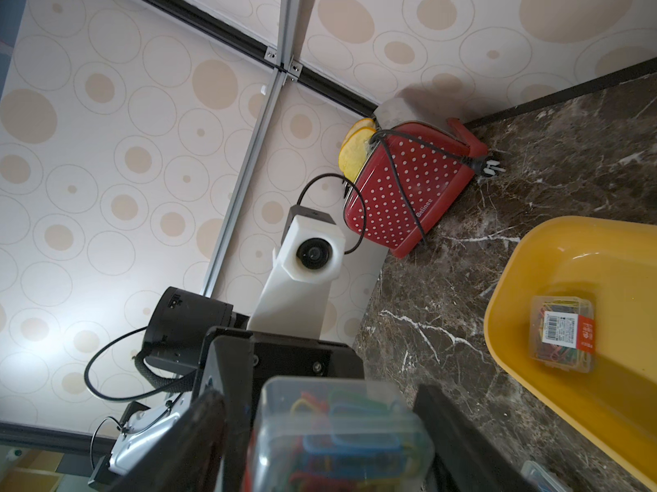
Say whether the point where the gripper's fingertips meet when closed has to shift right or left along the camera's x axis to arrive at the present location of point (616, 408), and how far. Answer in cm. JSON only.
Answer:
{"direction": "right", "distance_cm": 26.5}

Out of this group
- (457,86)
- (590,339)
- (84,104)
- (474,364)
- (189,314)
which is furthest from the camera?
(84,104)

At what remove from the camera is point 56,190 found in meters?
0.609

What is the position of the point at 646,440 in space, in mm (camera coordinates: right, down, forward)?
(262, 149, 236)

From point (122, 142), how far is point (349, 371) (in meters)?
0.736

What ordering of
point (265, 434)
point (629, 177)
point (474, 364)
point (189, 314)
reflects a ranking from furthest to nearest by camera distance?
point (474, 364) → point (629, 177) → point (189, 314) → point (265, 434)

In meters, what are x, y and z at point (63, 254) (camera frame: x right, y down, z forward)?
(-0.629, 0.019, 0.632)

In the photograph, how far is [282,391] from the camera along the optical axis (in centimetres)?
8.2

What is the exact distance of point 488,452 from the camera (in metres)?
0.066

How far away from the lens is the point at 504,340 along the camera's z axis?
33.1 cm

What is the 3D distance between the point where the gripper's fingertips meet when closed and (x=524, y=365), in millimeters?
315

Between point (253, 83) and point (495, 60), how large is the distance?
20.15 inches

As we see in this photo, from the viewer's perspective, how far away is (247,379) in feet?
0.420

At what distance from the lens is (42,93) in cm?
57.7

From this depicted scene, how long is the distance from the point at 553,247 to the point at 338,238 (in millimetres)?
298

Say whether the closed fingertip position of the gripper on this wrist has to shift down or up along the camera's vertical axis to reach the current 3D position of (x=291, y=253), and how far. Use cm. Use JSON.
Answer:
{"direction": "up", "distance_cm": 4.6}

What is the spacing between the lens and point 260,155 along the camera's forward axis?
705 millimetres

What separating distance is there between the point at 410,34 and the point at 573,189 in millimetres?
331

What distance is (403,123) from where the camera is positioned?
1.574ft

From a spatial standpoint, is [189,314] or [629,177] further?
[629,177]

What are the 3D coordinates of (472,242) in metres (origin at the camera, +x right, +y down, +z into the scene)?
(0.248, -0.005, 0.486)

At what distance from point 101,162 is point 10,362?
505 millimetres

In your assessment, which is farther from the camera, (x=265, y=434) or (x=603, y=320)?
(x=603, y=320)

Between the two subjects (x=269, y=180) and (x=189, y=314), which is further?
(x=269, y=180)

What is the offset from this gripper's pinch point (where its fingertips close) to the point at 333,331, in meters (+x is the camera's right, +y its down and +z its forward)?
(0.016, 0.188, 0.733)

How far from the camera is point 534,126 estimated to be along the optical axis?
44.1 centimetres

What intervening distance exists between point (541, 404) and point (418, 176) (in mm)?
356
